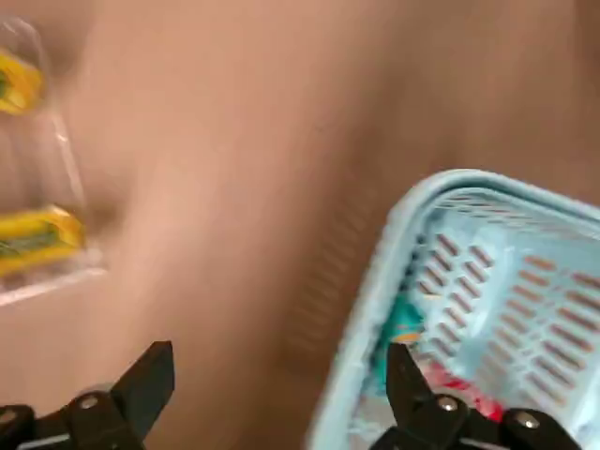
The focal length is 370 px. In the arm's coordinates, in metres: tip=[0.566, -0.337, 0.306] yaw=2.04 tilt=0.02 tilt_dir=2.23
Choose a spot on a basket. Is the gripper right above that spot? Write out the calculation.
Basket: pixel (490, 253)
Spot straight below the gripper: (294, 240)
Gap right in the picture ≈ 0.241 m
Gap up in the picture ≈ -0.015 m
Picture right, in the arm's axes = (cos(yaw), sin(yaw)) = (cos(2.04), sin(2.04)) = (-0.452, 0.892)
Picture up, in the arm's axes = (-sin(yaw), cos(yaw)) = (-0.892, -0.452)
Move = gap right × picture right + gap up × picture up = 0.241 × (-0.452, 0.892) + (-0.015) × (-0.892, -0.452) = (-0.096, 0.222) m
Target = tip + move = (0.566, -0.337) + (-0.096, 0.222) = (0.470, -0.115) m
Length of the move = √((-0.096)² + 0.222²) = 0.242 m
Lined up (within 0.02 m)? 0.242 ≥ 0.02, so no
